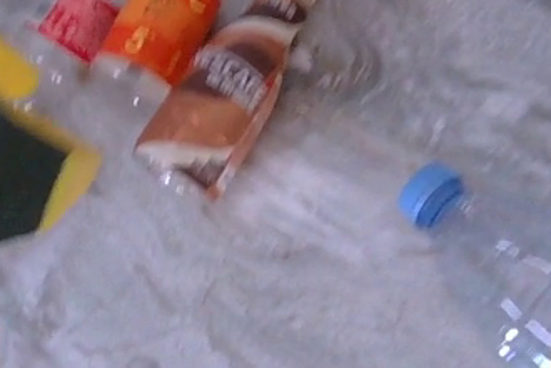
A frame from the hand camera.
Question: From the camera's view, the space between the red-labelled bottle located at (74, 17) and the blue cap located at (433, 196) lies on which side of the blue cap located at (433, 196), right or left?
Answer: left

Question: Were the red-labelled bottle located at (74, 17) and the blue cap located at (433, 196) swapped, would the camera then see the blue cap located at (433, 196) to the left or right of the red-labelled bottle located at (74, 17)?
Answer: left

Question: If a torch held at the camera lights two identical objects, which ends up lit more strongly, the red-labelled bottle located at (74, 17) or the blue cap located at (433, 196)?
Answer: the blue cap

